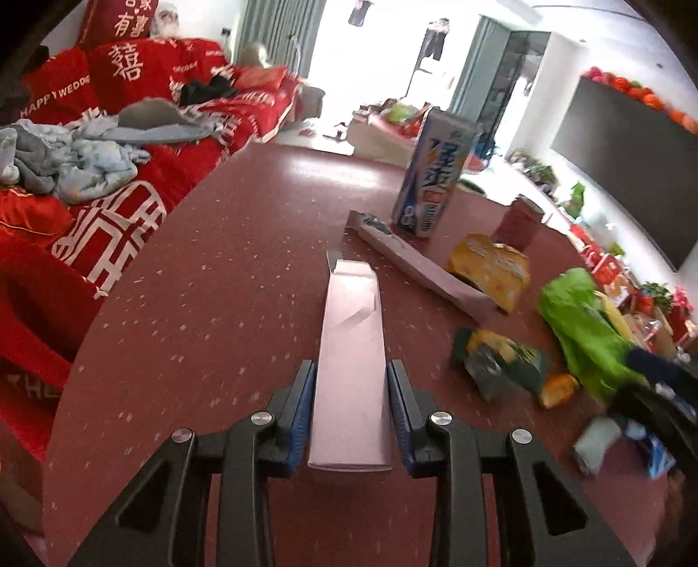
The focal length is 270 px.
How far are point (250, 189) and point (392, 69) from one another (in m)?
4.439

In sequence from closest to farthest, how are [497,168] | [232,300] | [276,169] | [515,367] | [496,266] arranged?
1. [515,367]
2. [232,300]
3. [496,266]
4. [276,169]
5. [497,168]

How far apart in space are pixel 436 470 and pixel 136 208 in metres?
0.595

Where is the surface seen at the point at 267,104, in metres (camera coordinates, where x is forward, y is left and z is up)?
(1.211, 0.485, 1.134)

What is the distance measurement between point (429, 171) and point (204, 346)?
0.765 feet

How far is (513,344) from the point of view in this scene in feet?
0.512

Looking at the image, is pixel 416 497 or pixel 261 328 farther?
pixel 261 328

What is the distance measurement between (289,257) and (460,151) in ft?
0.586

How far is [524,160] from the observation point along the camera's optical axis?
88.41 inches

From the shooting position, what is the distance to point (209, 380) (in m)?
0.135

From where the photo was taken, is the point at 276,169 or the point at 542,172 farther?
the point at 542,172

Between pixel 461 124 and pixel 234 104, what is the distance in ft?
4.263

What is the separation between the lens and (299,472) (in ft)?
0.379

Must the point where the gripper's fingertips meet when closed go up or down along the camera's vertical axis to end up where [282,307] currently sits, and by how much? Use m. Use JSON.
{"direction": "up", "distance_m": 0.029}

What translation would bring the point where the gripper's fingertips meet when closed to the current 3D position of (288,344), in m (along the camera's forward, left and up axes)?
(0.033, 0.039, 0.007)

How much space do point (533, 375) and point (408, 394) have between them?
0.116 m

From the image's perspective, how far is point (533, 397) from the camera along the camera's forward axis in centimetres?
17.5

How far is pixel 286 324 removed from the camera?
0.173 meters

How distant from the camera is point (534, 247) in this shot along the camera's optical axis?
1.208 feet

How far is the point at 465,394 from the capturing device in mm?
167

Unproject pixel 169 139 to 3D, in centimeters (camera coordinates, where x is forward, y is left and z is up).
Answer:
(48.8, 47.3, 41.6)

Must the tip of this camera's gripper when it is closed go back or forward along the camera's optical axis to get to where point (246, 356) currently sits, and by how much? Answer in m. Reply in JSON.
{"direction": "forward", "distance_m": 0.020}

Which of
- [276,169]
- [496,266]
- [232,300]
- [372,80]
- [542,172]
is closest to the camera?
[232,300]

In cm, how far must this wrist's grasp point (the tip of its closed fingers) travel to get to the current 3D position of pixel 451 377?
8.5

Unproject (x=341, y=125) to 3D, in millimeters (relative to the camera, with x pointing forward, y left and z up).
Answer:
(2471, 101, 1864)

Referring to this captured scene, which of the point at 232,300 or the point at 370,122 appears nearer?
the point at 232,300

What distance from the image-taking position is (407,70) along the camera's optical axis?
3117 millimetres
